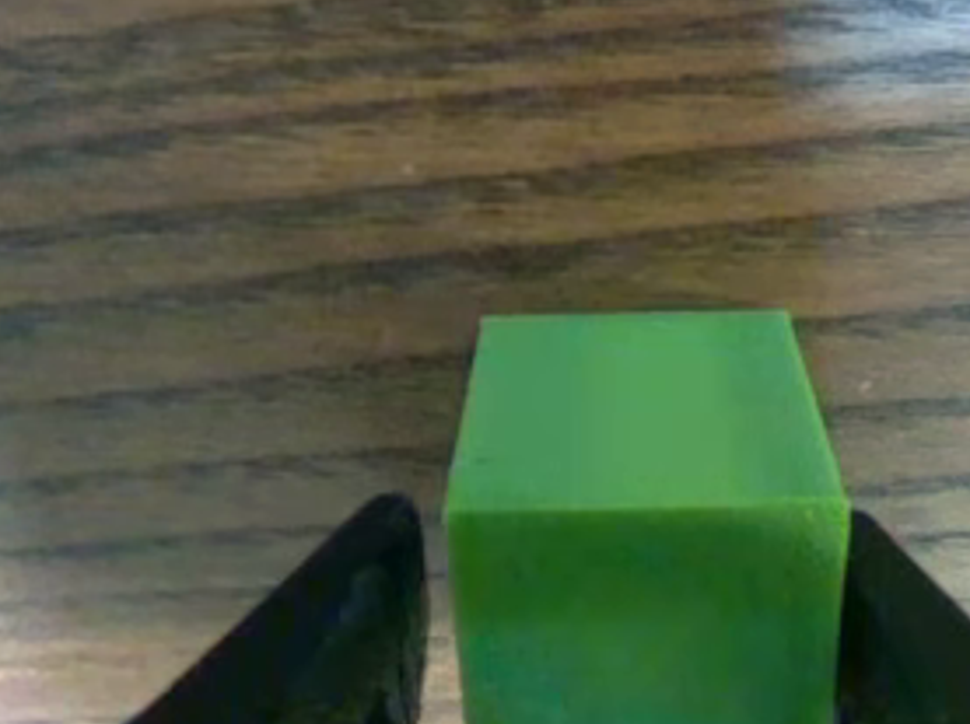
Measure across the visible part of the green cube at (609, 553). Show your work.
True size ≈ 2.5 cm
Endpoints: (454, 557), (846, 548)
Size in pixels = √((846 - 454)² + (557 - 548)²) = 392 px
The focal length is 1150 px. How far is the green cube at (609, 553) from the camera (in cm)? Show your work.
Depth = focal length × true size / size in pixels = 1150 × 2.5 / 392 = 7.3 cm
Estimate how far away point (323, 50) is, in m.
0.088
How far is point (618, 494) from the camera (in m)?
0.074
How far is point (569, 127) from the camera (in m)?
0.091
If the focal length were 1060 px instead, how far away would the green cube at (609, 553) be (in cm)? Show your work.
Depth = focal length × true size / size in pixels = 1060 × 2.5 / 392 = 6.8 cm
